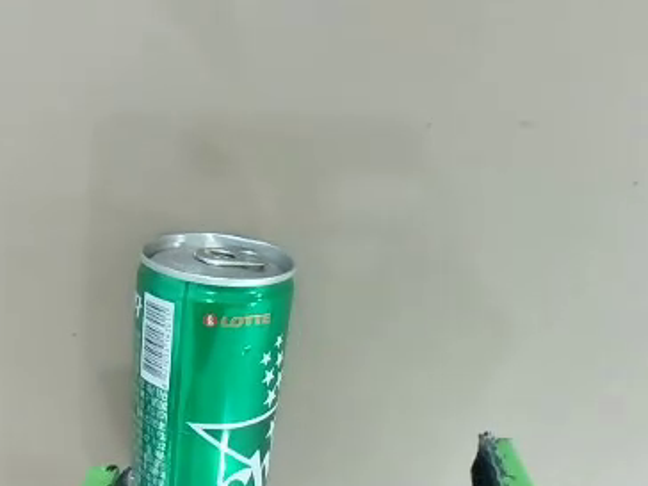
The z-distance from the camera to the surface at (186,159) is 222 millimeters.
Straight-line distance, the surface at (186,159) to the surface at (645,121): 185 millimeters.
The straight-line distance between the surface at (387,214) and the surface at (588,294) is 99 millimeters.
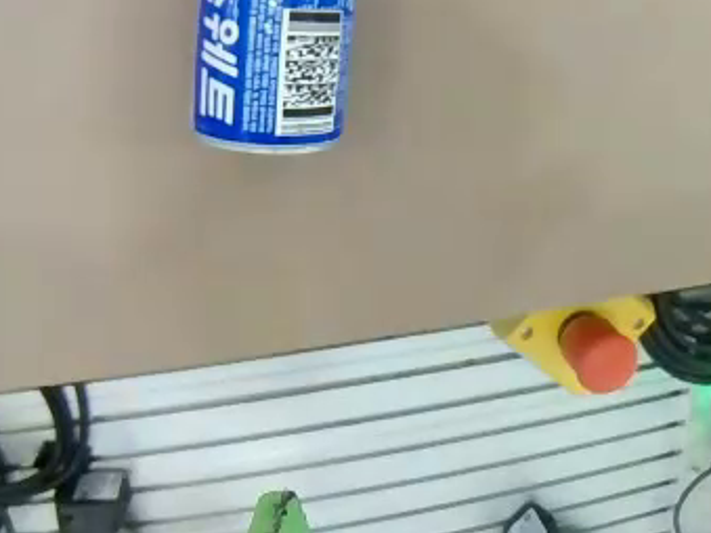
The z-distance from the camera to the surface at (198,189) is 297 millimeters.
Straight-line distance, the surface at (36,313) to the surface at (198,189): 89 millimeters.
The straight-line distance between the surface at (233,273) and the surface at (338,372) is 210 millimeters.
